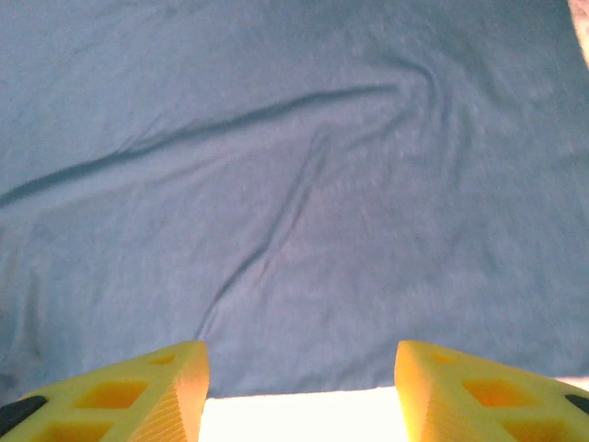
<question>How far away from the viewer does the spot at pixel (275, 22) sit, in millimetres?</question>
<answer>around 247 millimetres</answer>
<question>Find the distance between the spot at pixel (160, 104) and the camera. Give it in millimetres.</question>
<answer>around 291 millimetres</answer>
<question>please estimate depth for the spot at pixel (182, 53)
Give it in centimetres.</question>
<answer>around 27.7 centimetres</answer>
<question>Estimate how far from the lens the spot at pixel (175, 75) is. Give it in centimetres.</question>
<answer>around 28.2 centimetres</answer>
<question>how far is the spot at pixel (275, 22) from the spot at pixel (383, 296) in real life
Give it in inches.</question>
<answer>around 7.9 inches</answer>
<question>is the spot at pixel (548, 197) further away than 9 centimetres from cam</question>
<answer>yep</answer>
